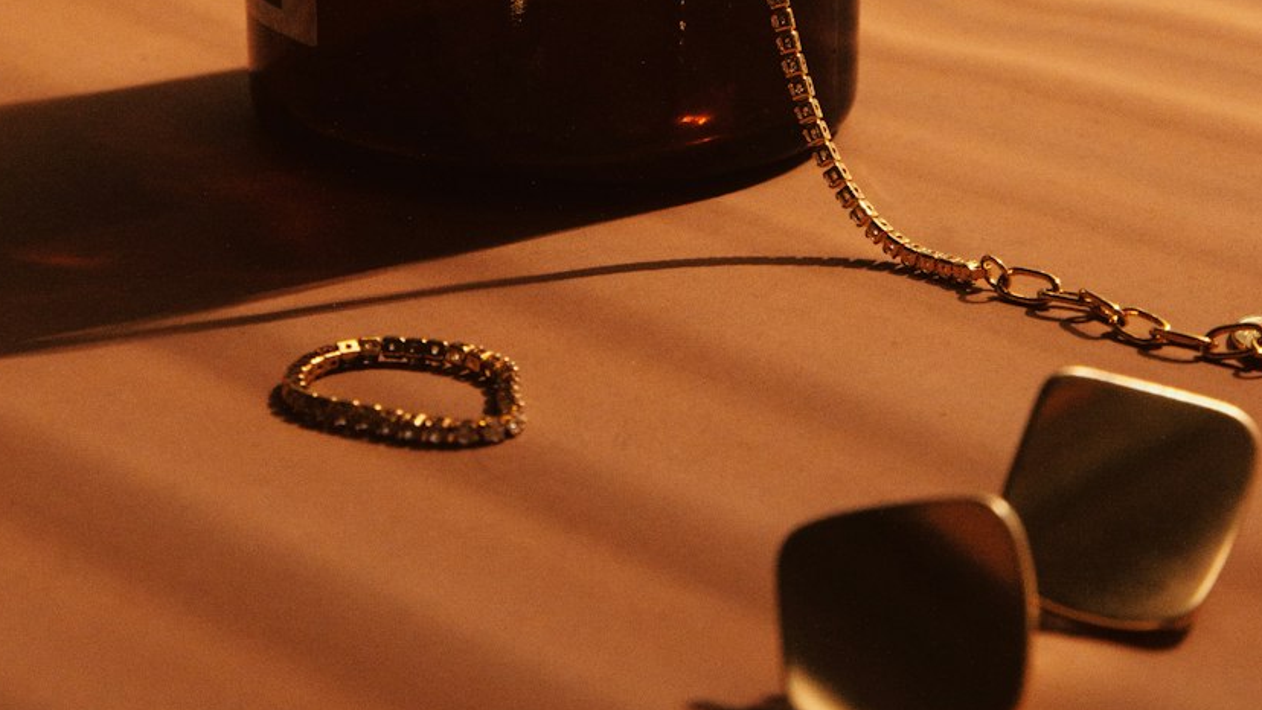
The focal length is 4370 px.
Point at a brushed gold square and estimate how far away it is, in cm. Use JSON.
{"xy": [1128, 497], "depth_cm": 36.8}
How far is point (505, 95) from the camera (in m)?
0.417
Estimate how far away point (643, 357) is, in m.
0.402
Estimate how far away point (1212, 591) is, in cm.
36.7
